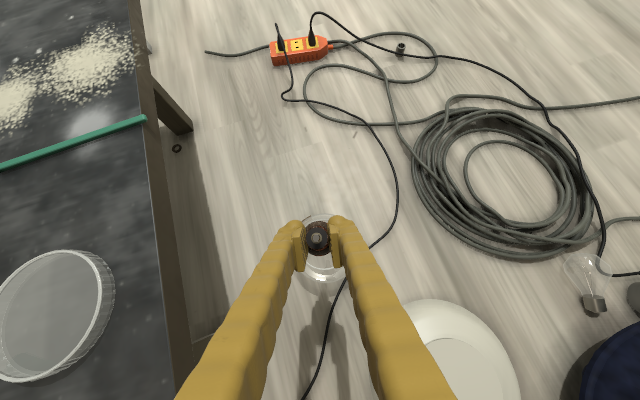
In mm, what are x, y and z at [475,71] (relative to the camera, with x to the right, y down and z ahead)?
(418, -346, 618)

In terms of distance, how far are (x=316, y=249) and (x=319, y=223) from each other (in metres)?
0.04

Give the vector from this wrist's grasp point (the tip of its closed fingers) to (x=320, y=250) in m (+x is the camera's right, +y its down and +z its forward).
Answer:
(0.003, 0.014, 0.010)

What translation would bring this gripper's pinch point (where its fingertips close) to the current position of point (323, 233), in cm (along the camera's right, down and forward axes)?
(0.6, -0.7, -1.2)

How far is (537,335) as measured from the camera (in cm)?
41.5

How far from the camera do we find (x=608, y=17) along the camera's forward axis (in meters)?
0.66

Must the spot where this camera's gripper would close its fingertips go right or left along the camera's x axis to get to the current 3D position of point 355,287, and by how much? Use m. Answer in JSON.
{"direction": "right", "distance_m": 0.021}

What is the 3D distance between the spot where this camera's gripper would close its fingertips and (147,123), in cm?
23.6

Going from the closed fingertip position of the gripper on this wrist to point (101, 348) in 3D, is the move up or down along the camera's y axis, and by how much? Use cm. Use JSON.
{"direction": "down", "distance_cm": 7.9}

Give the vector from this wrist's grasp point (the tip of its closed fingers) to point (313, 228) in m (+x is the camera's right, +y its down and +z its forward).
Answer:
(-0.004, -0.012, -0.010)

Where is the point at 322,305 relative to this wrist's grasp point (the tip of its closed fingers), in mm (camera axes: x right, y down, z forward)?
(7, 167, 219)

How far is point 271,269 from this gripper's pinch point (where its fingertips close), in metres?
0.09

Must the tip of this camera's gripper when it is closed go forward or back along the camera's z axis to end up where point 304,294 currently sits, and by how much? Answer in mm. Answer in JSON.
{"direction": "forward", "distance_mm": 227}

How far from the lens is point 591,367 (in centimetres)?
34.7

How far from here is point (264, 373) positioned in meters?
0.10

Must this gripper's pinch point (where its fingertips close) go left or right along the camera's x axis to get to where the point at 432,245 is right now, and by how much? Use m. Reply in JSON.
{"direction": "right", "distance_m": 0.235}

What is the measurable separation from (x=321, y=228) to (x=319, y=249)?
2.0 centimetres

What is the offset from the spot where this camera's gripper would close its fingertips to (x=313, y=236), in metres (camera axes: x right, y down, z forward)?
(-0.003, -0.006, -0.024)

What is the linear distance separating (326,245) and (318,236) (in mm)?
37

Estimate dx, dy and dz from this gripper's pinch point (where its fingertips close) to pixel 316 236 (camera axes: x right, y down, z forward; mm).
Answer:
(-1, -6, -24)
